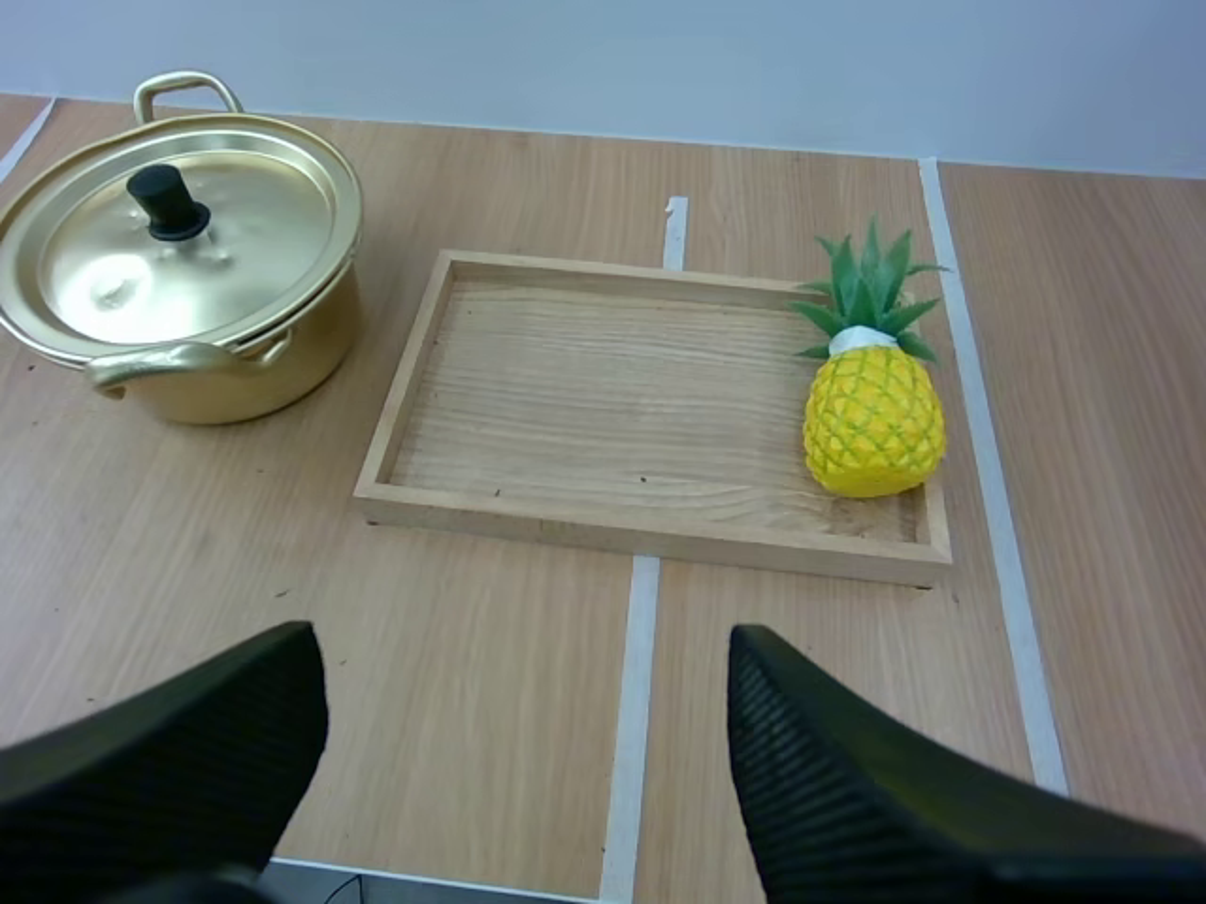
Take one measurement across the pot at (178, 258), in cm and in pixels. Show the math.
Physical span ~ 16.8 cm
Edge pixels: (57, 166), (345, 352)
Span in the image = sqrt((345 - 57)**2 + (352 - 166)**2) = 343 px
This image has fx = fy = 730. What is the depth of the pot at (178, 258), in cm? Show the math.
Depth = focal length * physical span / span in the image = 730 * 16.8 / 343 = 35.8 cm
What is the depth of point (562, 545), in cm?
33.6
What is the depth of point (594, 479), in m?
0.345
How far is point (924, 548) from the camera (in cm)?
31.0
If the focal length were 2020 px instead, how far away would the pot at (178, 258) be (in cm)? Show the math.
Depth = focal length * physical span / span in the image = 2020 * 16.8 / 343 = 98.9 cm
